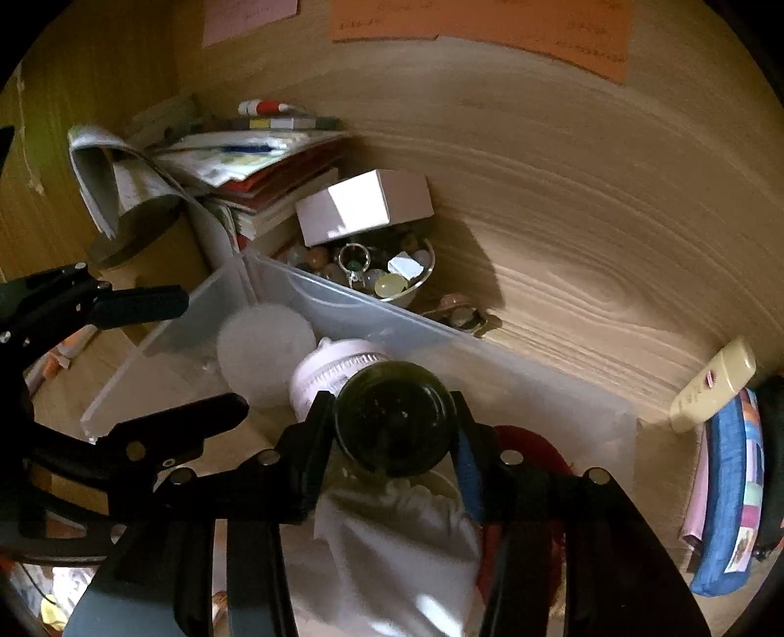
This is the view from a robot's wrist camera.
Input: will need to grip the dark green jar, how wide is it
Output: 4.0 cm
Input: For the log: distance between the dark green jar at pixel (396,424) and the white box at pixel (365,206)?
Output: 12.7 cm
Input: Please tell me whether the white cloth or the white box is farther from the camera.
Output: The white box
